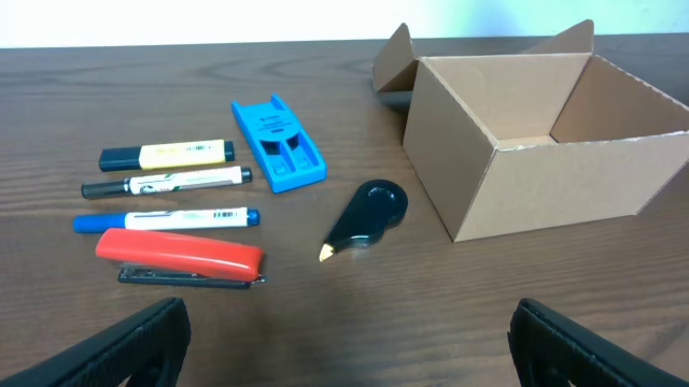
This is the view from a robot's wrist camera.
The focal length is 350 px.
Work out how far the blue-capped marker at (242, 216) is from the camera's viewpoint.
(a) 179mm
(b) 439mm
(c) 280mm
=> (c) 280mm
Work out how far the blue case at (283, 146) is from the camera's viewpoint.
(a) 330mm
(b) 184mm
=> (a) 330mm
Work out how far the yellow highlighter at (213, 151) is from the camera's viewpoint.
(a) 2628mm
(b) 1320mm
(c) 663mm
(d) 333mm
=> (d) 333mm
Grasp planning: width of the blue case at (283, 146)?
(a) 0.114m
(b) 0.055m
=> (b) 0.055m
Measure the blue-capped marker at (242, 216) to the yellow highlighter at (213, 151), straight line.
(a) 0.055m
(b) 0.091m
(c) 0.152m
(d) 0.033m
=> (b) 0.091m
